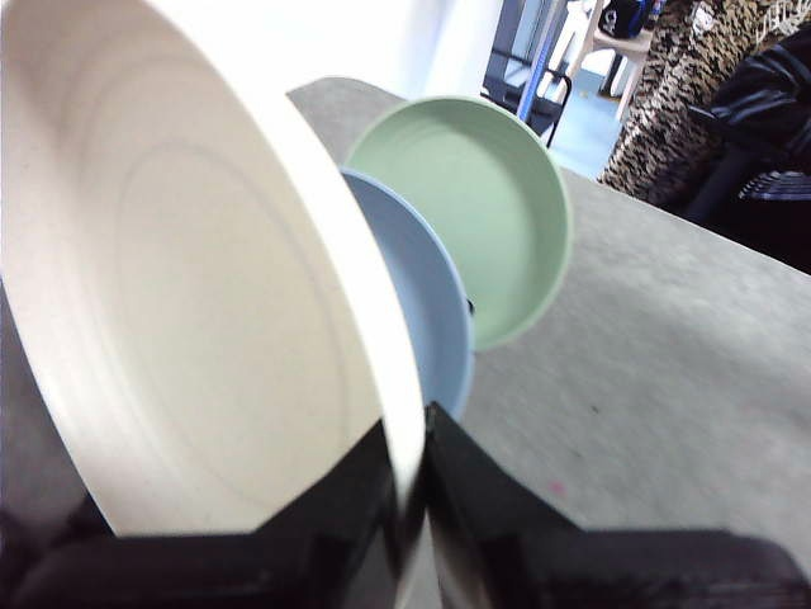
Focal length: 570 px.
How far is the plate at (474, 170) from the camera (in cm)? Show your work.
Real size: about 18.9 cm
Opposite edges: (408, 102), (549, 302)
Size in the image = sqrt((549 - 408)^2 + (302 - 102)^2) = 245 px
Depth = focal length * real size / size in the image = 570 * 18.9 / 245 = 44.0 cm
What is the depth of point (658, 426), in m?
0.481
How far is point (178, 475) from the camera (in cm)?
20.2
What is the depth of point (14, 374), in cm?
41.4
